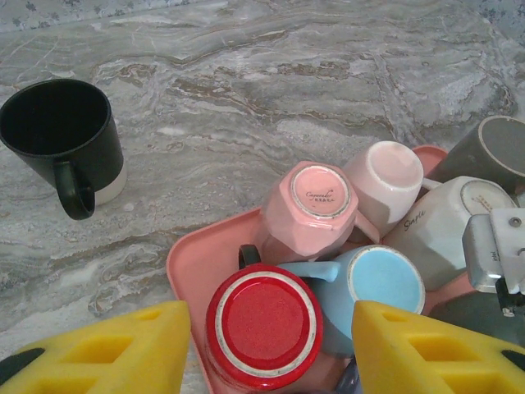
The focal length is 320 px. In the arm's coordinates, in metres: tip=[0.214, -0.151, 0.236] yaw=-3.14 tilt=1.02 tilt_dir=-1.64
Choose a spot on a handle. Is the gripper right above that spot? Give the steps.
Handle: at (75, 190)
Spot straight below the gripper: (246, 364)
Gap right in the image ~ -0.143 m
Gap up in the image ~ 0.122 m
Image right, in the arm's axes = (cos(yaw), sin(yaw)) = (cos(-3.14), sin(-3.14)) = (-1.000, -0.002)
Image up, in the arm's axes = (-sin(yaw), cos(yaw)) = (0.002, -1.000)
Move = gap right * image right + gap up * image up = -0.143 * (-1.000, -0.002) + 0.122 * (0.002, -1.000) = (0.143, -0.122) m
New position = tip + move = (0.214, -0.151) + (0.143, -0.122) = (0.357, -0.273) m
Length of the move = sqrt(0.143**2 + (-0.122)**2) = 0.188 m
Lined up (within 0.02 m)? 0.188 >= 0.02, so no
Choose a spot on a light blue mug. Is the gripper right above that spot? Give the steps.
Light blue mug: at (374, 272)
Spot straight below the gripper: (246, 364)
Gap right in the image ~ 0.087 m
Gap up in the image ~ 0.058 m
Image right, in the arm's axes = (cos(yaw), sin(yaw)) = (cos(-3.14), sin(-3.14)) = (-1.000, -0.002)
Image up, in the arm's axes = (-sin(yaw), cos(yaw)) = (0.002, -1.000)
Move = gap right * image right + gap up * image up = 0.087 * (-1.000, -0.002) + 0.058 * (0.002, -1.000) = (-0.087, -0.058) m
New position = tip + move = (0.214, -0.151) + (-0.087, -0.058) = (0.127, -0.209) m
Length of the move = sqrt((-0.087)**2 + (-0.058)**2) = 0.105 m
Lined up (within 0.02 m)? 0.105 >= 0.02, so no
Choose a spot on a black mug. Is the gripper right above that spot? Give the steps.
Black mug: at (57, 123)
Spot straight below the gripper: (246, 364)
Gap right in the image ~ -0.191 m
Gap up in the image ~ 0.204 m
Image right, in the arm's axes = (cos(yaw), sin(yaw)) = (cos(-3.14), sin(-3.14)) = (-1.000, -0.002)
Image up, in the arm's axes = (-sin(yaw), cos(yaw)) = (0.002, -1.000)
Move = gap right * image right + gap up * image up = -0.191 * (-1.000, -0.002) + 0.204 * (0.002, -1.000) = (0.191, -0.204) m
New position = tip + move = (0.214, -0.151) + (0.191, -0.204) = (0.405, -0.355) m
Length of the move = sqrt(0.191**2 + (-0.204)**2) = 0.279 m
Lined up (within 0.02 m)? 0.279 >= 0.02, so no
